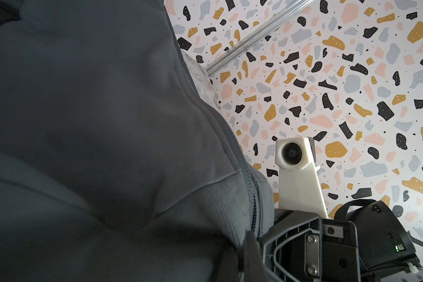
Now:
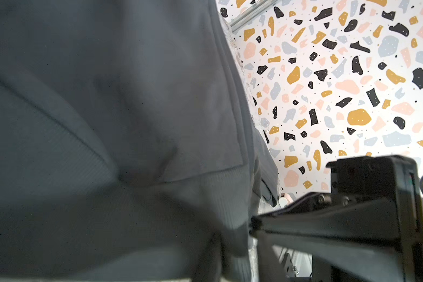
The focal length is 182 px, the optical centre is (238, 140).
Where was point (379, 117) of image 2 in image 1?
[354, 149]
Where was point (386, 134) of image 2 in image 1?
[363, 164]
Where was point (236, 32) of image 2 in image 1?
[213, 75]
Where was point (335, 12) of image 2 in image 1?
[302, 55]
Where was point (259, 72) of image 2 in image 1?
[237, 111]
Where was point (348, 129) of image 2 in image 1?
[327, 161]
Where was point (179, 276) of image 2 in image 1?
out of view
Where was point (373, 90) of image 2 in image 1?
[344, 123]
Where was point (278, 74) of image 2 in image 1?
[256, 112]
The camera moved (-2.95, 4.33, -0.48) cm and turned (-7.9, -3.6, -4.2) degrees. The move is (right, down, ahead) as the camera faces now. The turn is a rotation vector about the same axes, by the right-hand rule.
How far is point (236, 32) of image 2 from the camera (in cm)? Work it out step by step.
Same point in image 1: (213, 75)
Lens distortion: small, but non-square pixels can throw off triangulation
Estimated depth ≈ 74.9 cm
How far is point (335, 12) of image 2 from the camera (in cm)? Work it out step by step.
Same point in image 1: (302, 55)
Lens distortion: small, but non-square pixels can throw off triangulation
Estimated depth ≈ 61.4 cm
